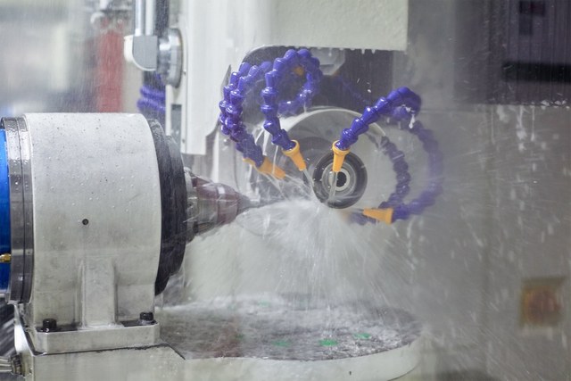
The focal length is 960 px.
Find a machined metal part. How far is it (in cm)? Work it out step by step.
Position in the image: (85, 229)
Opposite edges: (79, 115), (92, 349)
Size in the image = √((92 - 79)² + (349 - 115)²) = 234 px
Real size ≈ 27.0 cm
Depth = focal length × real size / size in the image = 960 × 27.0 / 234 = 110.8 cm
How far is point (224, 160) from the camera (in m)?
1.453
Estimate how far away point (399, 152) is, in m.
1.427
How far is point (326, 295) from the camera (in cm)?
145.7
